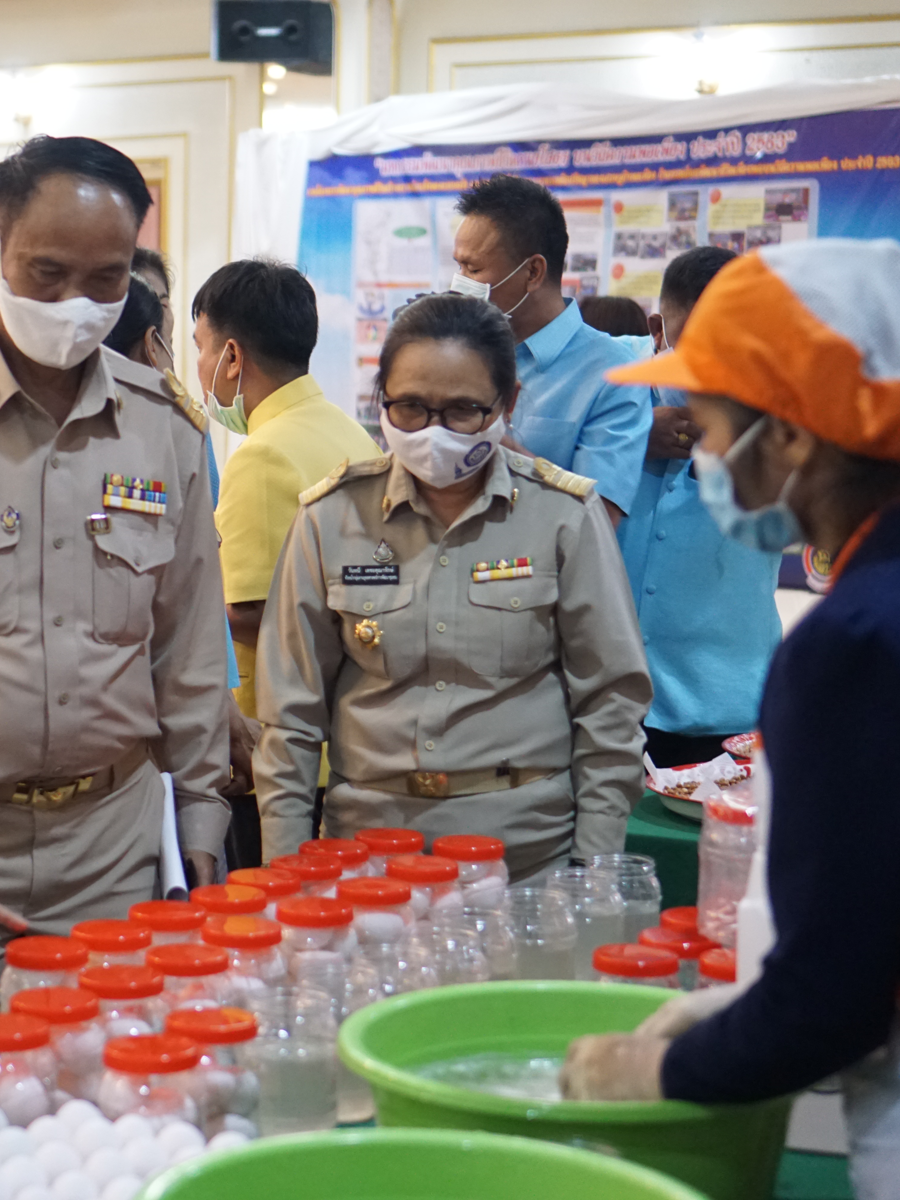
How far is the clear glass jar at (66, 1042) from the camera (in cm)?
259.0
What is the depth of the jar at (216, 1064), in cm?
250.2
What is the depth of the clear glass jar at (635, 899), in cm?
327.4
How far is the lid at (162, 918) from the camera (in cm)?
294.7
